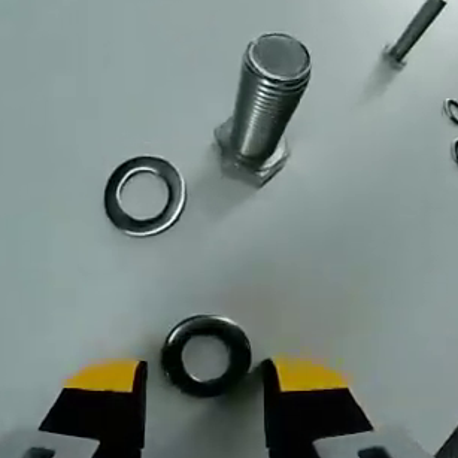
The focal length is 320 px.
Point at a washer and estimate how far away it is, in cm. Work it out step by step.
Pixel: (132, 226)
Edges: (105, 196), (185, 196)
Size in the image = 185 - 105 = 80 px
True size ≈ 3.6 cm
Distance = focal length × true size / size in the image = 320 × 3.6 / 80 = 14.4 cm
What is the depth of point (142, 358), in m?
0.126
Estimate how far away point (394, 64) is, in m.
0.149
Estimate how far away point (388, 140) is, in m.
0.140
